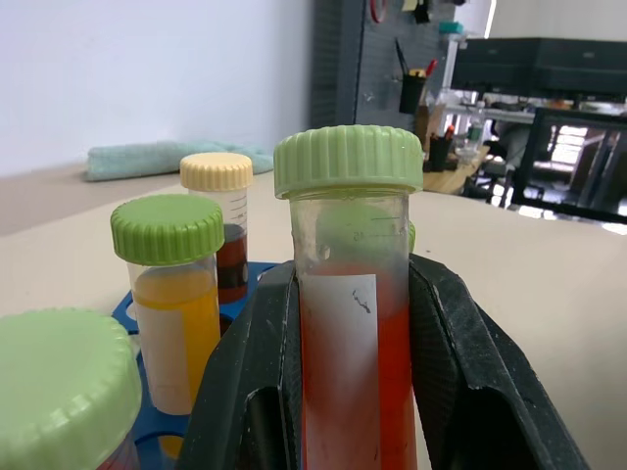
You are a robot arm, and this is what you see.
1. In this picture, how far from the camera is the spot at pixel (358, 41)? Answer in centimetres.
103.6 cm
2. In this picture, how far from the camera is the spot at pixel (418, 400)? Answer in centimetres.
7.7 cm
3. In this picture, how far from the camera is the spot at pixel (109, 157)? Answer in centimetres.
56.0 cm
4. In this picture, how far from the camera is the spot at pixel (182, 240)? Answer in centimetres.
12.5 cm
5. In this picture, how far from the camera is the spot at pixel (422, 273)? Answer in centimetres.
7.9 cm
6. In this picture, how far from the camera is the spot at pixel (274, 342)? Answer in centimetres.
6.4 cm
